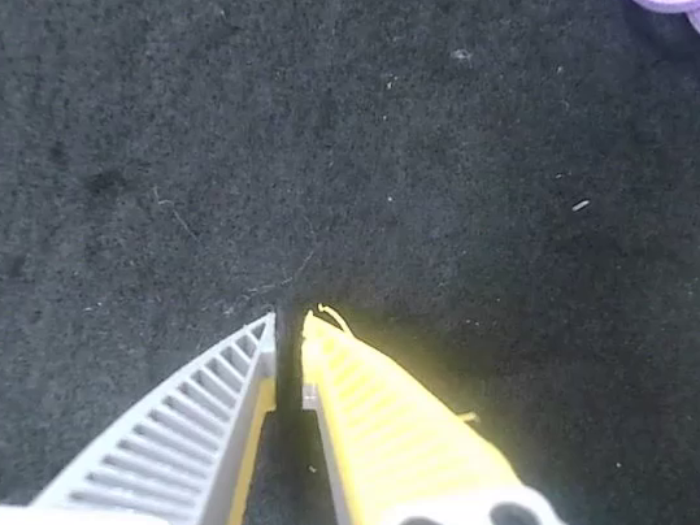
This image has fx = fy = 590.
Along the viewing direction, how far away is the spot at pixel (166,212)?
Approximately 5.9in.

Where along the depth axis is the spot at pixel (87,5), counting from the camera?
I'd estimate 5.9in.

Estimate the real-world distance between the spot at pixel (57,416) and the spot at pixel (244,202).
Around 2.9in.

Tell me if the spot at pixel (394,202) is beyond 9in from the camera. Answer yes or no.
no

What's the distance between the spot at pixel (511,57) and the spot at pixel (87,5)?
Around 4.3in, point to point.

